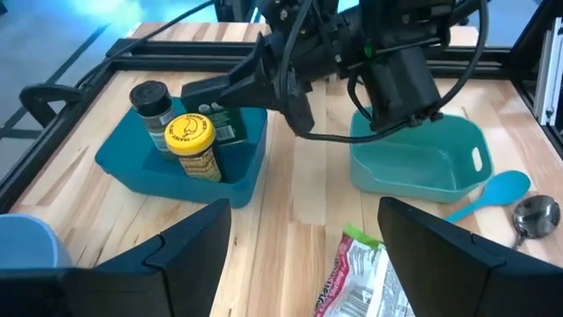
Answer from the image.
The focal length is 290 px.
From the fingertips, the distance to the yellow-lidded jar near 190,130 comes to 8 inches.
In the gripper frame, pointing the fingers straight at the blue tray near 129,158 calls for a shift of 8 inches to the left and 3 inches down.
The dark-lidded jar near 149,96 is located 11 inches from the end effector's fingertips.
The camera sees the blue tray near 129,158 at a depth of 15 inches.
